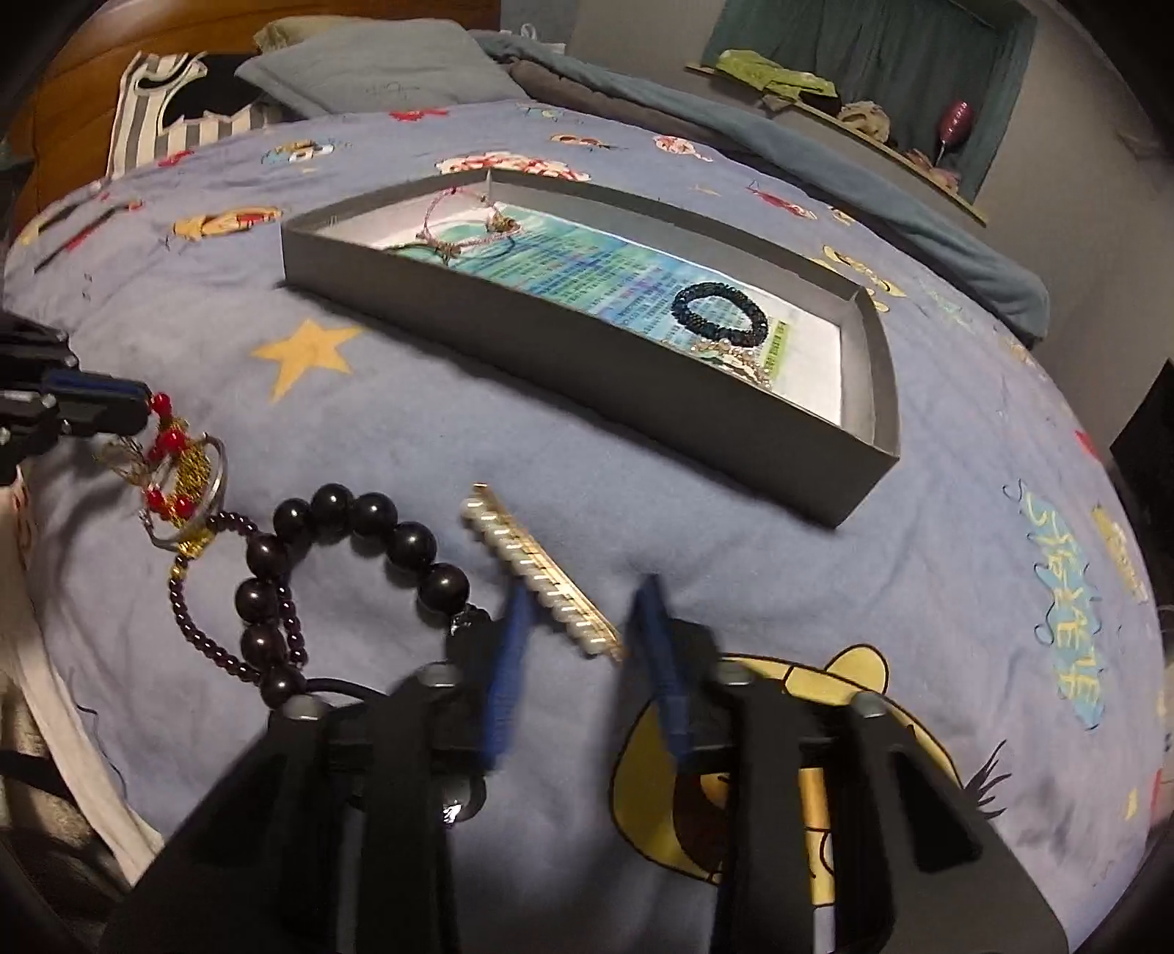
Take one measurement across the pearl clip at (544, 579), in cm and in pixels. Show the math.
Real size ≈ 6.1 cm
Opposite edges: (469, 494), (614, 660)
Apparent size = sqrt((614 - 469)^2 + (660 - 494)^2) = 220 px
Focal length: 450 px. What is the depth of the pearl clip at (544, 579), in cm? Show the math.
Distance = focal length * real size / apparent size = 450 * 6.1 / 220 = 12.5 cm
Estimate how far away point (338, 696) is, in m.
0.10
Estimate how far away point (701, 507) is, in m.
0.13
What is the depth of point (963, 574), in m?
0.14
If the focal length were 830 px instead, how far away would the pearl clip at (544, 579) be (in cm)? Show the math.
Distance = focal length * real size / apparent size = 830 * 6.1 / 220 = 23.0 cm
